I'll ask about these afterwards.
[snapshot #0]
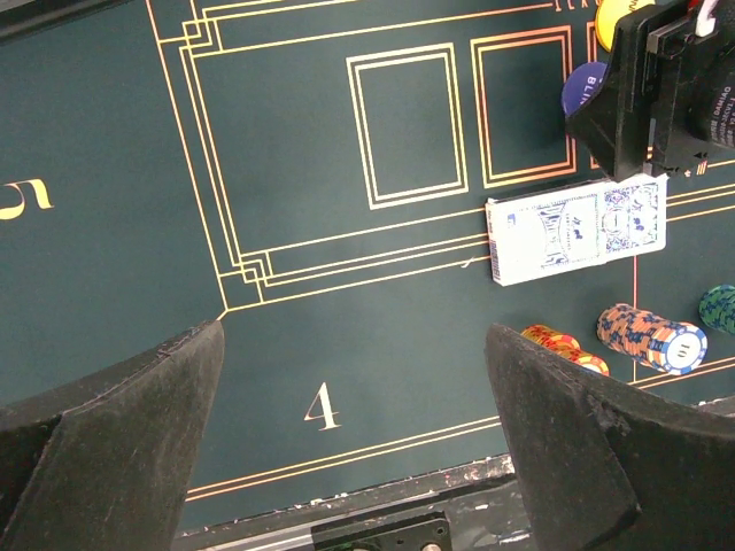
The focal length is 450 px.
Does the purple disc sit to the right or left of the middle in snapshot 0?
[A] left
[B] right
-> [B]
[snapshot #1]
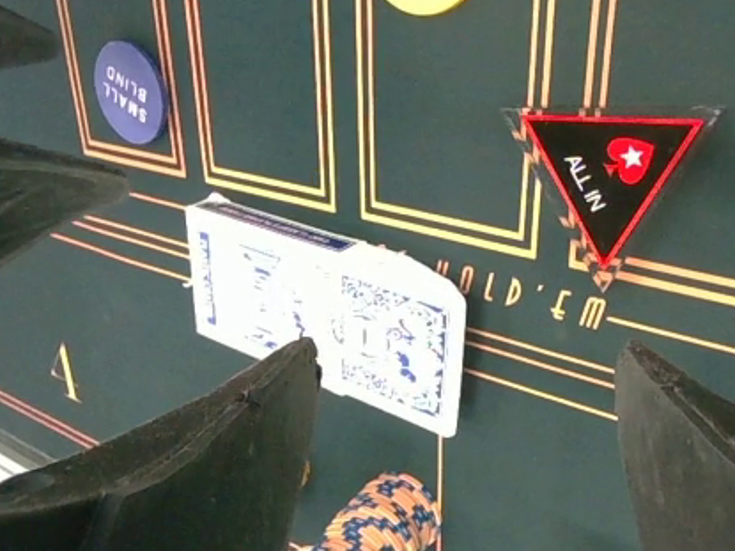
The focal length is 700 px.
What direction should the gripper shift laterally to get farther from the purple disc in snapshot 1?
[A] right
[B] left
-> [A]
